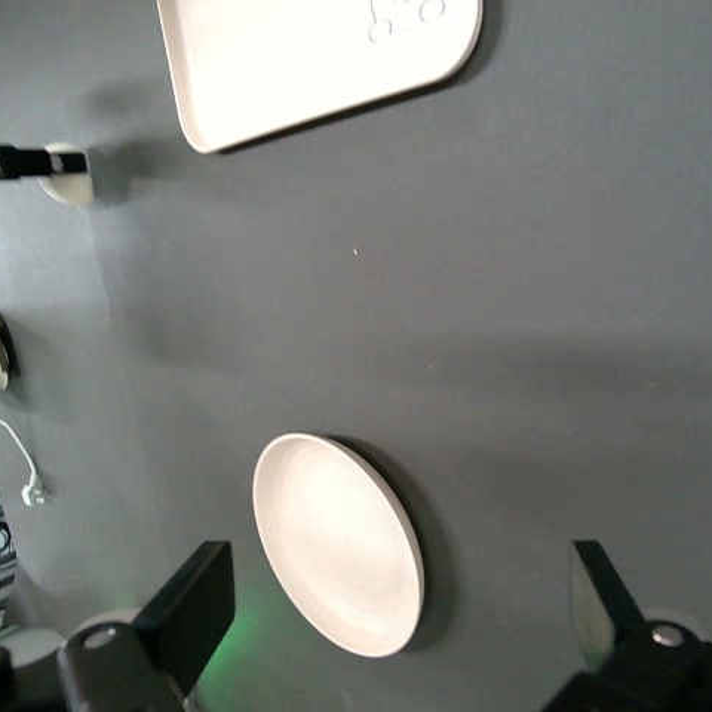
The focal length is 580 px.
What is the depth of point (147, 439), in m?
0.699
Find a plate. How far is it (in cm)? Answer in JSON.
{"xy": [338, 540], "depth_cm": 50.1}
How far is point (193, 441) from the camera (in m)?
0.628
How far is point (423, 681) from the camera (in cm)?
48.5
